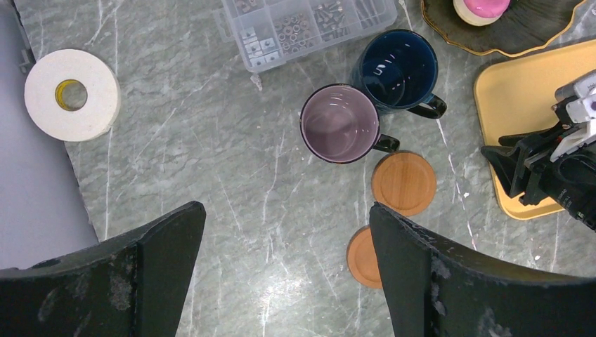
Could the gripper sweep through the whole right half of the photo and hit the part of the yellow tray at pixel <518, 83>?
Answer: yes
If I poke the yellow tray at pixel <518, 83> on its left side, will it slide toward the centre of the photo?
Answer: no
